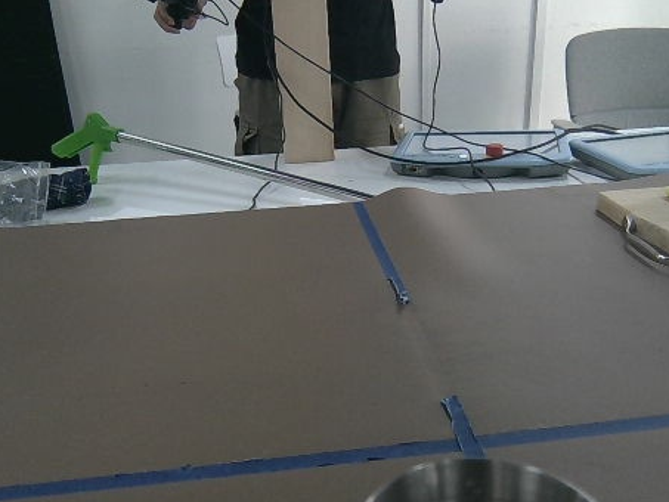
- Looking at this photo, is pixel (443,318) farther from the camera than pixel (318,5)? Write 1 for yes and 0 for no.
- 0
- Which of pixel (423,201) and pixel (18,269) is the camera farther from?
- Pixel (423,201)
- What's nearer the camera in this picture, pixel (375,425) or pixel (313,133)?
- Pixel (375,425)
